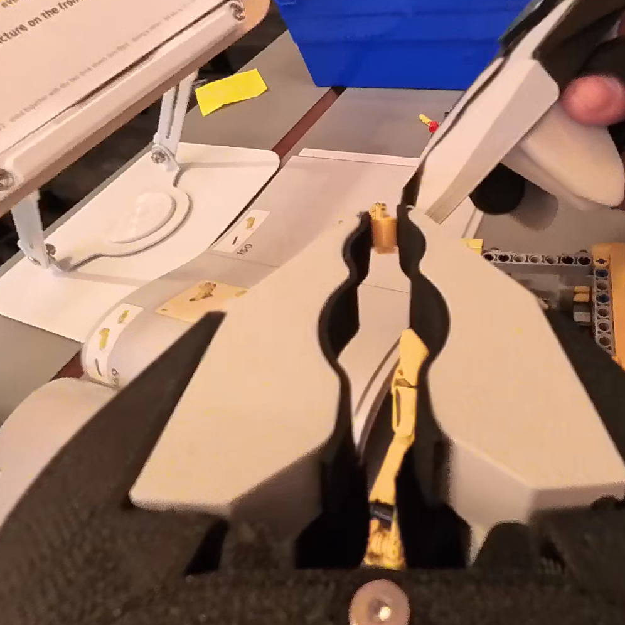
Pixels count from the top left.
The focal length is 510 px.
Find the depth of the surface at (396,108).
46.2cm.
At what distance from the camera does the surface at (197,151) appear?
It's roughly 51.0cm from the lens.
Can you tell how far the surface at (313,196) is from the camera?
It's 40.9cm away.
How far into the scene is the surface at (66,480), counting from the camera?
Its depth is about 7.4cm.
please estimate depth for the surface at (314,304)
Roughly 9.8cm from the viewpoint.
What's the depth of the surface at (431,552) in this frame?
About 19.9cm from the camera.
